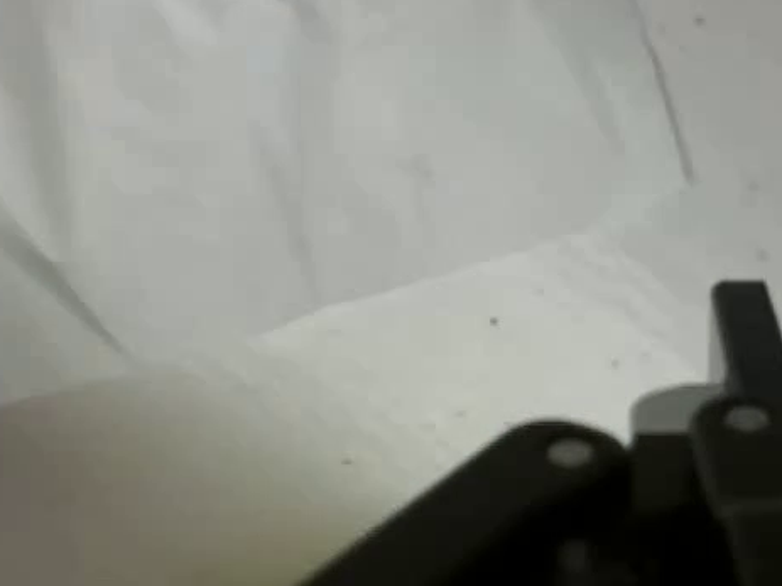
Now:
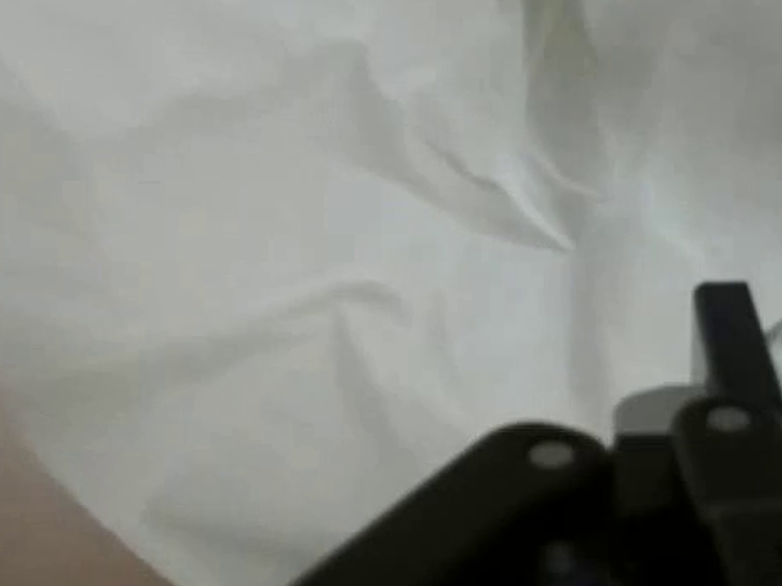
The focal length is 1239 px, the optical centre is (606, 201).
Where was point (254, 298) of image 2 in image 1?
out of view
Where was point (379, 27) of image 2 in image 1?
out of view
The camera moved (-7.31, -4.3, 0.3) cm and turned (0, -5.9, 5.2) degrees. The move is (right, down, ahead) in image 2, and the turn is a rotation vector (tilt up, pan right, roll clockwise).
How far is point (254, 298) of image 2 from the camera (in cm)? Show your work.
Same point in image 1: out of view, so can't triangulate
Depth ≈ 20.3 cm
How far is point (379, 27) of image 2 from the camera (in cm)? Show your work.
Same point in image 1: out of view, so can't triangulate
Depth ≈ 19.4 cm
